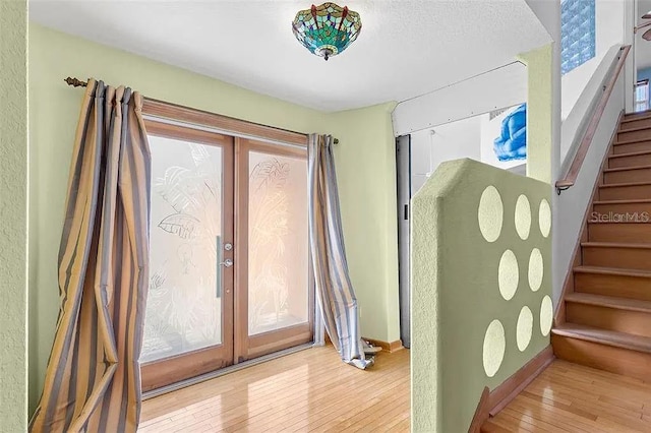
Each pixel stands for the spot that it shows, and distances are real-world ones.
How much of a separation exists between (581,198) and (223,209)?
280 centimetres

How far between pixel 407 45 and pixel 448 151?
3.89 meters

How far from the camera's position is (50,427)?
6.15 ft

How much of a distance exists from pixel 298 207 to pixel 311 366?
148 centimetres

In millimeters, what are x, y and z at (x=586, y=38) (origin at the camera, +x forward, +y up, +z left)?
(4047, 2079, -3039)

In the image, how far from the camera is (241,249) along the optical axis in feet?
10.0

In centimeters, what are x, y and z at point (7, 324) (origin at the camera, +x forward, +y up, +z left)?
(60, -19, 54)

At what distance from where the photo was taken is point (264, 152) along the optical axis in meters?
3.26

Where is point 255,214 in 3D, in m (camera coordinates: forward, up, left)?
(3.19, 0.01, 0.64)

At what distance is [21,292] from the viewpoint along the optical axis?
0.62 m

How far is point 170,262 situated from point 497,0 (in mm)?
2730

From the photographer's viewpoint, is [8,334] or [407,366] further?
[407,366]

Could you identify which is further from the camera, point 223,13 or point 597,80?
point 597,80

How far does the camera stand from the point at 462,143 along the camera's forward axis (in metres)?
5.78

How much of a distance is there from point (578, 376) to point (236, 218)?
8.36ft

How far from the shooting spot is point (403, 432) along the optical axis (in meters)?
2.03

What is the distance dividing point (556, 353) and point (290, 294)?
2.22 meters

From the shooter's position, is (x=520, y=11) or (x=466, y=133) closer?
(x=520, y=11)

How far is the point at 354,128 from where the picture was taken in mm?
3637

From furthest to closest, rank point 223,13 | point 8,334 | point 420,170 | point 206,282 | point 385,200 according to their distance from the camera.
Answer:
point 420,170 > point 385,200 > point 206,282 > point 223,13 > point 8,334

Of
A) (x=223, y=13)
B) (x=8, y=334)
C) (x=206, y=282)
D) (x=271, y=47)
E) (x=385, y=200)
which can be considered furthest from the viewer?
(x=385, y=200)

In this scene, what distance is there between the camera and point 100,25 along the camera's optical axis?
206cm

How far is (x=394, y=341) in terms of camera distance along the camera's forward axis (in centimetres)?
344
